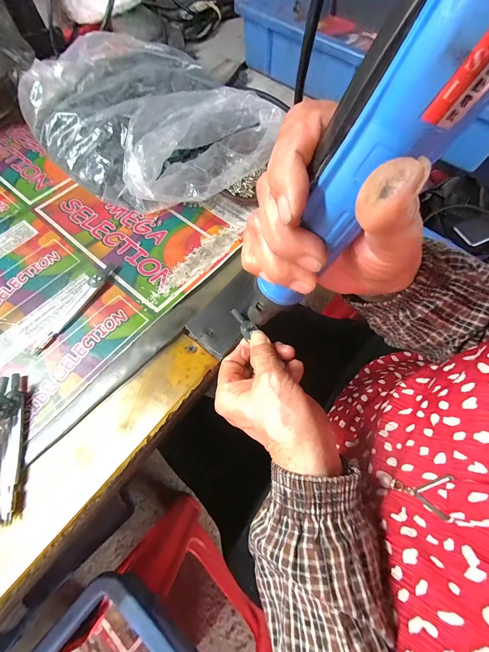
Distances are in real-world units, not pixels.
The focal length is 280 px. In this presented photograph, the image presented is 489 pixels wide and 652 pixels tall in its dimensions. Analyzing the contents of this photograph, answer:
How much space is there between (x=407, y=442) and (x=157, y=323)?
9.43 inches

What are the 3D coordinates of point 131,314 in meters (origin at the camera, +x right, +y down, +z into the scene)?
(-0.112, -0.011, 0.273)

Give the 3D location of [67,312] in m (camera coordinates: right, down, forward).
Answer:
(-0.175, -0.014, 0.273)

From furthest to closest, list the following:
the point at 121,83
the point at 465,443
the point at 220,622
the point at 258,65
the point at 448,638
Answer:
the point at 220,622 → the point at 258,65 → the point at 121,83 → the point at 465,443 → the point at 448,638

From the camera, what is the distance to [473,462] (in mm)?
175

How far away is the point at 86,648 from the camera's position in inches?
11.42

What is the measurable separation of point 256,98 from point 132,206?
0.221m

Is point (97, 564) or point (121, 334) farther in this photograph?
point (97, 564)

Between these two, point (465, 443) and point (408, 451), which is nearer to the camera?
point (465, 443)

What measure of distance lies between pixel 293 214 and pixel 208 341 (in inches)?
6.45

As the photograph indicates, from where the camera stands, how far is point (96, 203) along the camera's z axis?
1.098 feet

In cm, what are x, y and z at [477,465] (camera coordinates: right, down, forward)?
(14.6, 8.7, 17.3)

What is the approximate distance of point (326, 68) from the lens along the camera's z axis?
39.7 centimetres

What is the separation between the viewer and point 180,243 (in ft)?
1.029

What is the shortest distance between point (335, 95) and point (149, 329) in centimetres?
45.7

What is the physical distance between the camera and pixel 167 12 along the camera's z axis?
519mm

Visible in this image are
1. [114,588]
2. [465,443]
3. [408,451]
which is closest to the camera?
[465,443]

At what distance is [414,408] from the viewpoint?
0.238 meters

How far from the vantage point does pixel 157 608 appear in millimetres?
276

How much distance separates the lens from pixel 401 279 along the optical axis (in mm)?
178

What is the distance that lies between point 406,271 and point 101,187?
13.27 inches

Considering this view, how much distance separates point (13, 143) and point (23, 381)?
35.1 cm

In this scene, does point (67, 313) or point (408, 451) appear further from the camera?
point (67, 313)
